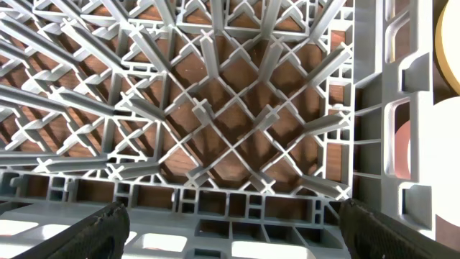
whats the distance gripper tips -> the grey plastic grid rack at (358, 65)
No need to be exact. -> 9 inches.
